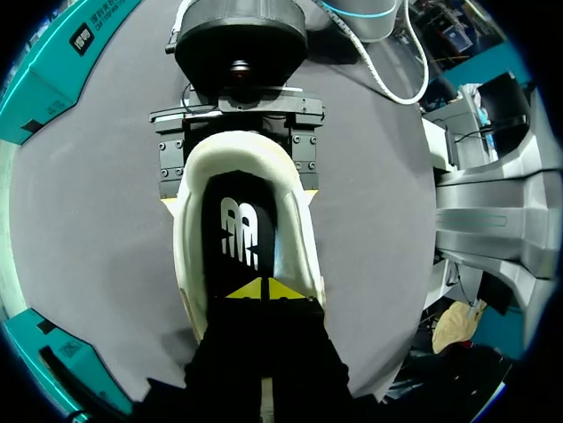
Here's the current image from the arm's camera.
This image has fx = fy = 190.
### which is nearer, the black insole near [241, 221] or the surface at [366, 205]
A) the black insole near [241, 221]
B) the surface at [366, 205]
A) the black insole near [241, 221]

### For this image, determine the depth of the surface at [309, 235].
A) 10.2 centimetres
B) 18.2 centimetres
A) 10.2 centimetres

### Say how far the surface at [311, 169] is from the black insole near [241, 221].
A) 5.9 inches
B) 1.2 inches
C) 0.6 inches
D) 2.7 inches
D) 2.7 inches

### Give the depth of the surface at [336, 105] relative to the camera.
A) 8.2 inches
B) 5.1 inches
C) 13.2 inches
A) 8.2 inches

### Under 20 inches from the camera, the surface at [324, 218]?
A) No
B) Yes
B) Yes

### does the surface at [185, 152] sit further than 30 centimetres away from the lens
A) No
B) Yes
A) No

